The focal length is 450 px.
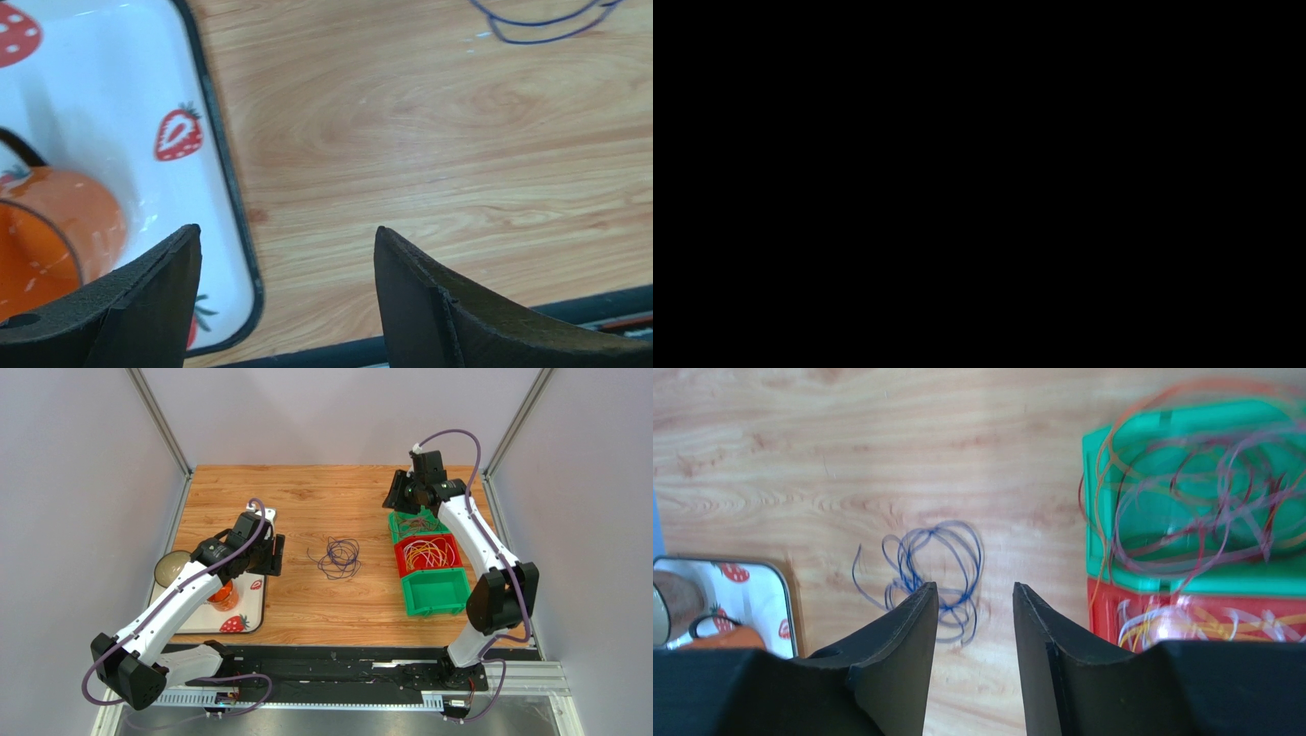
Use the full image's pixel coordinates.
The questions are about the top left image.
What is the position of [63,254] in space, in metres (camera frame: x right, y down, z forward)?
(-0.184, 0.049, 0.300)

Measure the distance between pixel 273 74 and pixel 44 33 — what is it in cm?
14.9

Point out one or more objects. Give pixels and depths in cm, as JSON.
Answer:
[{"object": "strawberry-printed tray", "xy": [220, 167], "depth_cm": 30.5}, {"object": "table", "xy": [423, 136], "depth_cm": 32.4}, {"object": "orange mug", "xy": [16, 240], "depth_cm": 29.0}]

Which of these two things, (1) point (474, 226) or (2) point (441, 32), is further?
(1) point (474, 226)

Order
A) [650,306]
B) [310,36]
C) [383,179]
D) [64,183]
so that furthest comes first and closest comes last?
1. [650,306]
2. [383,179]
3. [310,36]
4. [64,183]

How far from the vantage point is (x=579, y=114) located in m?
0.335

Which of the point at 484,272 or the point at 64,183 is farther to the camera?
the point at 484,272

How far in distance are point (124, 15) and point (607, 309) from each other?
1.403 feet

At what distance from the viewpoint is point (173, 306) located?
109 millimetres

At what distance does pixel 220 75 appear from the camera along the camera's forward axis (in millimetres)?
296

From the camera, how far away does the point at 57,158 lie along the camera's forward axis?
29.1cm

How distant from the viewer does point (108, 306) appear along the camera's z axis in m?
0.078

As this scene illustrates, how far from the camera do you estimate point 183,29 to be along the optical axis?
275 mm

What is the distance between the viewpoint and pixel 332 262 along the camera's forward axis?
1.113ft

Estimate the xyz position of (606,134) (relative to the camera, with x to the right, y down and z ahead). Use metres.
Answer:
(0.201, -0.036, 0.341)

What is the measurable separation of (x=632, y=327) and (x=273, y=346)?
0.963 feet

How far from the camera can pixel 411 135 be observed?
0.323m

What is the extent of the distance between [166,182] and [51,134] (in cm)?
8.3
